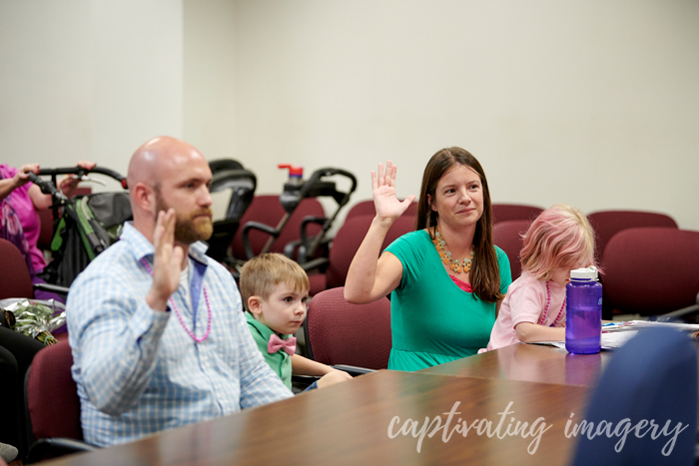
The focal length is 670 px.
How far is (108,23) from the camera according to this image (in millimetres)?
5152

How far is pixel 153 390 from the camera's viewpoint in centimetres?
138

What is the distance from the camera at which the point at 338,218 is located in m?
5.72

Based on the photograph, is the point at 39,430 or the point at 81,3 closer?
the point at 39,430

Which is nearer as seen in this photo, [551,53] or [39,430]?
[39,430]

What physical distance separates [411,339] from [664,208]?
9.64 ft

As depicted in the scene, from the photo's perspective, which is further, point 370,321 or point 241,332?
point 370,321

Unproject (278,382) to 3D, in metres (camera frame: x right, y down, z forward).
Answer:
(-0.17, 0.37, 1.65)

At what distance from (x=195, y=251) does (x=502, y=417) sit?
802 millimetres

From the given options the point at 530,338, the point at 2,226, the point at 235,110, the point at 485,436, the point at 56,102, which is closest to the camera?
the point at 485,436

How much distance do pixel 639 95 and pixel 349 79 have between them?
2272mm

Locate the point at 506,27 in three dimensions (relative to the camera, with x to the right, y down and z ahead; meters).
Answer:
(1.12, -1.47, 4.80)

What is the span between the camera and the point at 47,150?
5.34m

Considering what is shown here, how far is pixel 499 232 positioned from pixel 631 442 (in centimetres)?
298

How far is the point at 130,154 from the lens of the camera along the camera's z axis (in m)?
5.37

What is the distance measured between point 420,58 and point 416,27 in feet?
0.79

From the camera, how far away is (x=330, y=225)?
477 cm

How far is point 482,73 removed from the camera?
4934 millimetres

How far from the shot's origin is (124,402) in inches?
50.0

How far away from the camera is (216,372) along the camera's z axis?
59.2 inches

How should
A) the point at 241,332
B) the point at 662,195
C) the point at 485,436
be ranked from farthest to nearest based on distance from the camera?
the point at 662,195 → the point at 241,332 → the point at 485,436

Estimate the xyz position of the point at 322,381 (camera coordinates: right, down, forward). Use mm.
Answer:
(-68, 368, 1663)

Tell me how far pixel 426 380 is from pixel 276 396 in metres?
0.39
